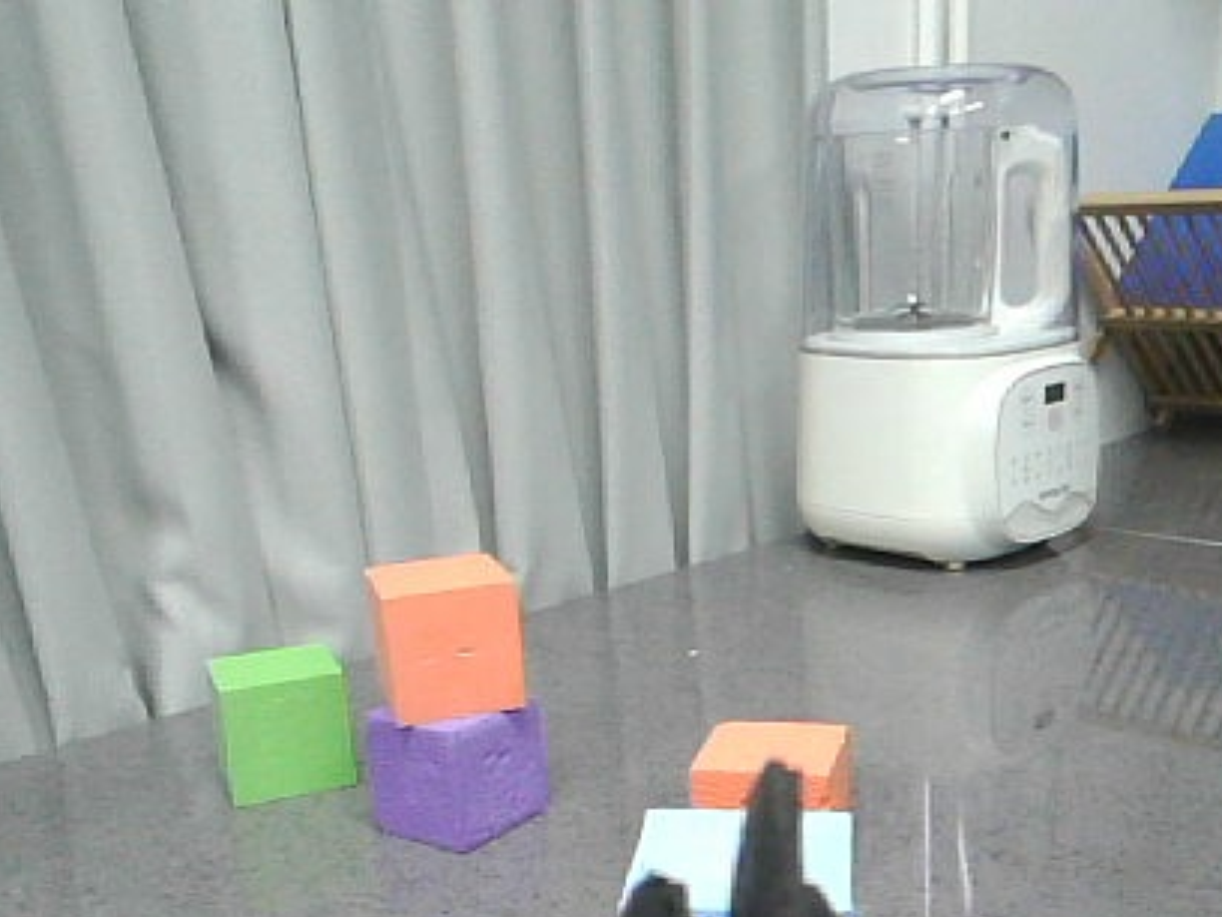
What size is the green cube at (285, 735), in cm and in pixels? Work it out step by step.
Real size ~ 7.4 cm
Opposite edges: (274, 651), (293, 794)
Size in the image = sqrt((293 - 274)**2 + (794 - 651)**2) = 144 px
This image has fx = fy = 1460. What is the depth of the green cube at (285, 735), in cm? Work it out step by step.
Distance = focal length * real size / size in the image = 1460 * 7.4 / 144 = 75.0 cm
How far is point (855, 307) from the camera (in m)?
1.154
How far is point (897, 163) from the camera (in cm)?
110.1
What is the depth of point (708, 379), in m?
1.153
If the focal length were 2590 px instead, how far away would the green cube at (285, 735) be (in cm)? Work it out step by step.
Distance = focal length * real size / size in the image = 2590 * 7.4 / 144 = 133.1 cm
